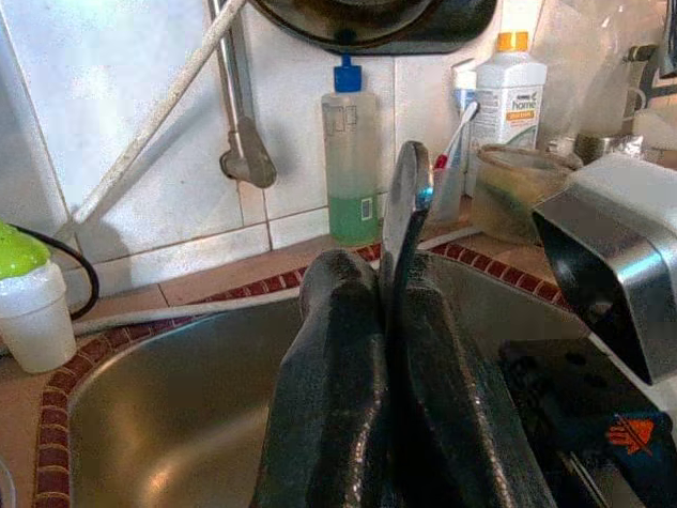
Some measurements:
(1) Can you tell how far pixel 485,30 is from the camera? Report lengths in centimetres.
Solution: I'd estimate 58.2 centimetres.
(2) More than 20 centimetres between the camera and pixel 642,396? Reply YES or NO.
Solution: NO.
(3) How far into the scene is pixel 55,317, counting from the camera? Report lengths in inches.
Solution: I'd say 12.7 inches.
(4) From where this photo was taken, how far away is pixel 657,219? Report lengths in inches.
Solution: It's 3.8 inches away.
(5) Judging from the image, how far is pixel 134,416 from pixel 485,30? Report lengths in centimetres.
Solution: approx 61.6 centimetres
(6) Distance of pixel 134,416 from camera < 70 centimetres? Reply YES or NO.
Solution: YES.
